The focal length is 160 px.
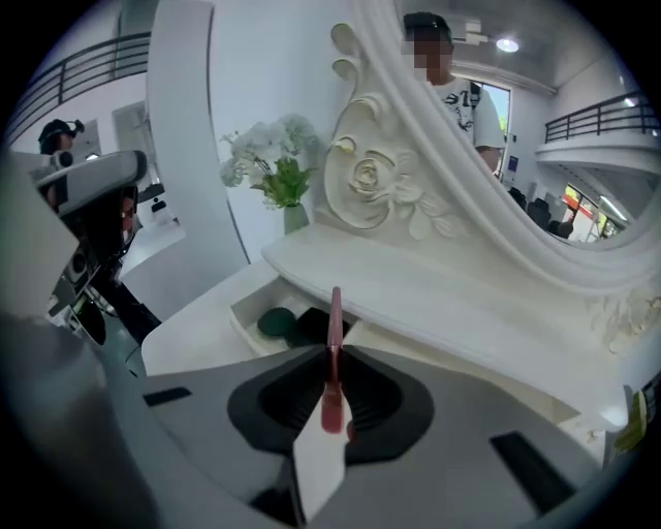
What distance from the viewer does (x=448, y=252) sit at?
0.18 m

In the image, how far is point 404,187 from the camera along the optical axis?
0.17m

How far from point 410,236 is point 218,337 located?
33.4 centimetres

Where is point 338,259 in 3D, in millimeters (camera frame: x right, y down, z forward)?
(8, -10, 211)

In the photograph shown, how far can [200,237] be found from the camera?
59.3 centimetres

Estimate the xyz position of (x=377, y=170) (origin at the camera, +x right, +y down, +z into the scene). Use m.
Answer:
(0.053, -0.114, 0.164)

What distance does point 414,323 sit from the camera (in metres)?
0.13

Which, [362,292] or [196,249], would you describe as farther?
[196,249]

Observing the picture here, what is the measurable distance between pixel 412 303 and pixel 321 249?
144mm

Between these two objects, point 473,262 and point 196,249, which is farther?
point 196,249

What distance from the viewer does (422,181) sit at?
158mm

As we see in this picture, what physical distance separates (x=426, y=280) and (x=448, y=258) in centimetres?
5.2

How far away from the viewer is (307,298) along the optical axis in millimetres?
239

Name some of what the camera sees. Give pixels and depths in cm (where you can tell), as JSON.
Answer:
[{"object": "drawer", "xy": [249, 322], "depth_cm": 20.7}, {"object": "pink pencil", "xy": [335, 331]}]

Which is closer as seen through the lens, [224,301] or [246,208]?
[224,301]

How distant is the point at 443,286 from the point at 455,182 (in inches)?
4.71

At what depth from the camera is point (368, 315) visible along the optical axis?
0.14 meters

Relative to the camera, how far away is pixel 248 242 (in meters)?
0.72
